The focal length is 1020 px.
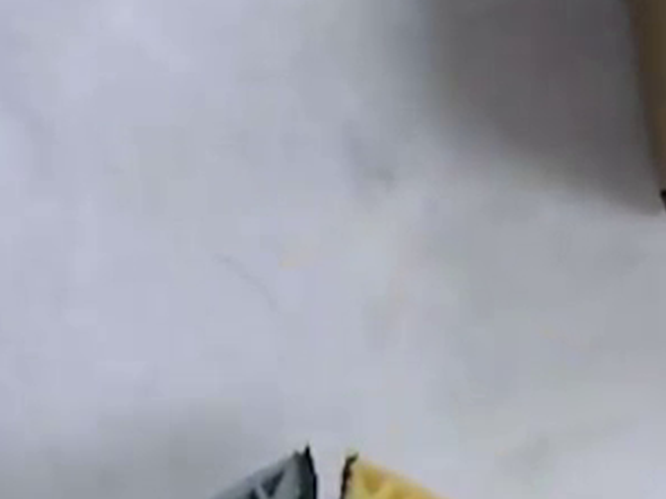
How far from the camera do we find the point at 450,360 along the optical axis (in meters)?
0.18

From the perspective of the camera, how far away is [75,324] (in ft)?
0.63

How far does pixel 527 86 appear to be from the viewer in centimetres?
19.3

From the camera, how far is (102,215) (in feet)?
0.64

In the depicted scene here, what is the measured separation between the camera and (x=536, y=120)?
0.627ft

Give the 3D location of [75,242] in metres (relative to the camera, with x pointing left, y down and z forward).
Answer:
(0.048, -0.001, 0.196)

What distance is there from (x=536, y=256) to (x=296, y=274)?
0.145 ft

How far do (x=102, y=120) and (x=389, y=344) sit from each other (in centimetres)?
7.1

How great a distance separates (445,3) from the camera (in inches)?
7.82

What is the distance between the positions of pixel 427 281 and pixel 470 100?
1.42 inches

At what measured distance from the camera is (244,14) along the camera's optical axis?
203 millimetres

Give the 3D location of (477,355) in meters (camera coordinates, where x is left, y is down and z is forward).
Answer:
(-0.026, 0.019, 0.181)

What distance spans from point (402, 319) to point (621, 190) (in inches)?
1.85

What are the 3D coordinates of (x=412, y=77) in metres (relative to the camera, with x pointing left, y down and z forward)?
(-0.015, -0.033, 0.196)

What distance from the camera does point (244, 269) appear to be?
7.50 inches

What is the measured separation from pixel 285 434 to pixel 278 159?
2.05 inches

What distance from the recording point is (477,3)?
0.649ft

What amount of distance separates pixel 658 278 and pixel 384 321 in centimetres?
5.0
